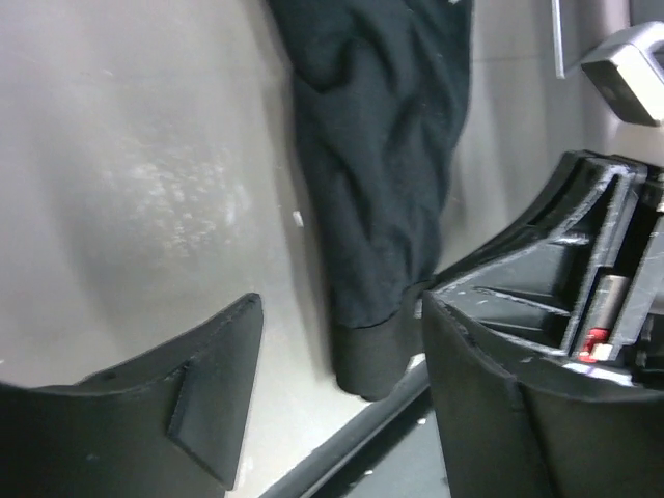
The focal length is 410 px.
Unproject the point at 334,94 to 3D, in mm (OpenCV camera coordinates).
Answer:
(-1, -66, 174)

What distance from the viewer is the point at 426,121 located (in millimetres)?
208

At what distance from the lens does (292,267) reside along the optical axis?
19.0cm

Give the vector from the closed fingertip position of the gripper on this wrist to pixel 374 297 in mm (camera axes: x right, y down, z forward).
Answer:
(17, 4, 50)

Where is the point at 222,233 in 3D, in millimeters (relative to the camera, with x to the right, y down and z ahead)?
(-47, -6, 165)

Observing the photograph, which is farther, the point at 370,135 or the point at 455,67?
the point at 455,67

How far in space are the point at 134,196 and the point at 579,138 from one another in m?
0.448

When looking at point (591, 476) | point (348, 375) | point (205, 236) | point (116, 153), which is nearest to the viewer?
point (591, 476)

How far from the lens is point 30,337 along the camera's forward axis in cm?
12.4

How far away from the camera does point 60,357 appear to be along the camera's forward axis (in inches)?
5.12

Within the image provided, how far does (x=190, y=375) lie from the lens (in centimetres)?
8.1

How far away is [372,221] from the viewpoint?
191 mm

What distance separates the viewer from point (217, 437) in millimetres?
98

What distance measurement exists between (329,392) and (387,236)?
0.290ft

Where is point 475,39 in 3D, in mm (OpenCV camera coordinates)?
(96, -146, 279)

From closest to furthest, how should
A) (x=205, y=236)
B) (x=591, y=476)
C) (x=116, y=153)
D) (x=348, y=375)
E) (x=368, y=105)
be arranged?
(x=591, y=476) < (x=116, y=153) < (x=205, y=236) < (x=368, y=105) < (x=348, y=375)

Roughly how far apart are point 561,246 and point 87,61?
0.709 feet

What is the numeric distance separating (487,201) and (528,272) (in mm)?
108

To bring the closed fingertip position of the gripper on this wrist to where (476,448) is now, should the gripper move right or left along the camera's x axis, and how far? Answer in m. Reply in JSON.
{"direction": "right", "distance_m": 0.029}

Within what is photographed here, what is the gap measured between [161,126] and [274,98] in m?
0.052

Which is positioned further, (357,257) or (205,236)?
(357,257)

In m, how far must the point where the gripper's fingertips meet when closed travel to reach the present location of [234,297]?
0.049

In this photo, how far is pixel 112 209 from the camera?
13.6 cm

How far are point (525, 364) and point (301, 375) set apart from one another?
0.448ft

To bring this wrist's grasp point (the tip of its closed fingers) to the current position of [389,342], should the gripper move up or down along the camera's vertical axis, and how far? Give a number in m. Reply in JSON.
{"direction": "down", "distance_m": 0.029}

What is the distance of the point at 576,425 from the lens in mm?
50
